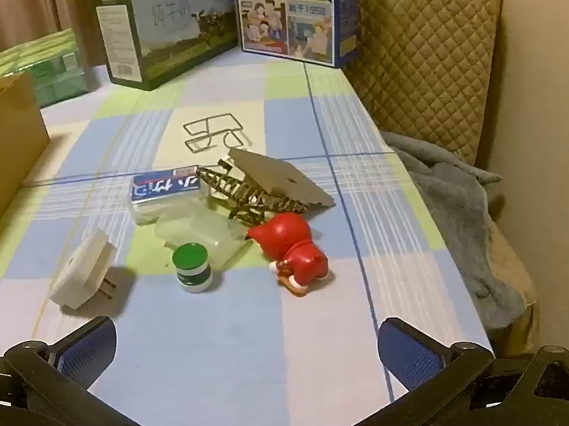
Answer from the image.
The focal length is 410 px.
Q1. how long the red toy @ [300, 263] in real life
A. 2.5 inches
B. 4.6 inches
C. 16.0 inches
D. 8.6 inches
A1. A

Q2. Estimate the red toy @ [300, 263]'s real width, not how big it looks in the image.
A. 0.9 inches
B. 1.7 inches
A2. B

Q3. How far is the red toy @ [300, 263] from where the picture was taken?
A. 8.0 inches
B. 13.1 inches
A3. B

Q4. depth of the green milk carton case @ [165, 21]
A. 17.6 inches
B. 25.9 inches
C. 56.0 inches
D. 38.1 inches
A4. B

